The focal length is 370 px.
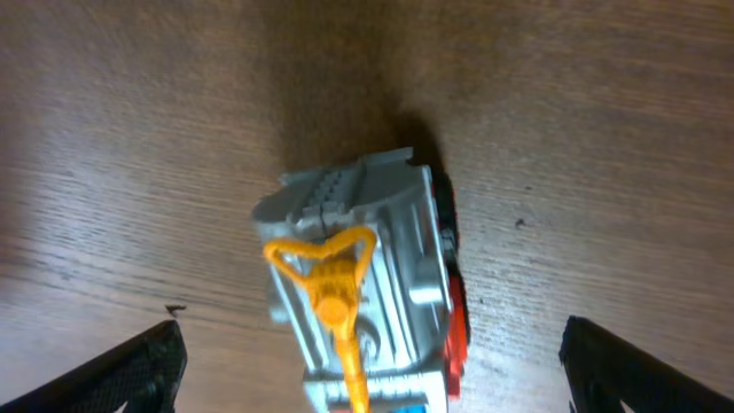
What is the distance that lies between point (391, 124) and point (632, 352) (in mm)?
99

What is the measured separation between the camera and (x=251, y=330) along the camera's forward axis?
0.189 metres

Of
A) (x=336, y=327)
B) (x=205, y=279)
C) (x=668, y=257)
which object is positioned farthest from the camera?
(x=205, y=279)

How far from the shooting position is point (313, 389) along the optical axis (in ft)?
0.337

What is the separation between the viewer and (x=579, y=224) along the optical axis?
0.146 m

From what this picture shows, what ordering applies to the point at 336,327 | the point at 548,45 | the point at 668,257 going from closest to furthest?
the point at 336,327 < the point at 548,45 < the point at 668,257

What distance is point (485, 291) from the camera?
164 mm

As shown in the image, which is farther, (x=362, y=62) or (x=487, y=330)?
(x=487, y=330)

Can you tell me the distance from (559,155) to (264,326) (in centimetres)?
15.4

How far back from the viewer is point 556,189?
0.142 metres

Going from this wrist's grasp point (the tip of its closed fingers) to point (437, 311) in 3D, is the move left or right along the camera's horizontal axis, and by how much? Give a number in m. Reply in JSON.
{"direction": "right", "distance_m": 0.020}

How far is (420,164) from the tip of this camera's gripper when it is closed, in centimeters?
7.4

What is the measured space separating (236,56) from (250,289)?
0.104 m

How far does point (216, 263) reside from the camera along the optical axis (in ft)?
0.574

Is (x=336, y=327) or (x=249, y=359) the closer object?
(x=336, y=327)

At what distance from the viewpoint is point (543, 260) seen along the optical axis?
6.09 inches

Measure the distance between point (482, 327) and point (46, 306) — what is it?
229 mm

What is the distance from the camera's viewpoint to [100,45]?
14.1cm

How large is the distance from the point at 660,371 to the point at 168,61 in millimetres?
171

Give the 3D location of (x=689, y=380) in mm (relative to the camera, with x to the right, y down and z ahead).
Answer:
(57, 31, 65)

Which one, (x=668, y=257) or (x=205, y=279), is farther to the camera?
(x=205, y=279)

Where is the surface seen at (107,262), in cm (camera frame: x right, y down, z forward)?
(-12.7, 2.8, 18.3)

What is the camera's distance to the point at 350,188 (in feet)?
0.304

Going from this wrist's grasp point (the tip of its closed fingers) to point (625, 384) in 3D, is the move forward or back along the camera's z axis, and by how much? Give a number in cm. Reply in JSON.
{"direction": "back", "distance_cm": 2.3}

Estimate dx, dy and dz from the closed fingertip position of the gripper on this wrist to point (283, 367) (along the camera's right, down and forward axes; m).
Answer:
(-0.042, 0.051, 0.102)

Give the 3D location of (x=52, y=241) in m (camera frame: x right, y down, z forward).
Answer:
(-0.154, 0.018, 0.182)
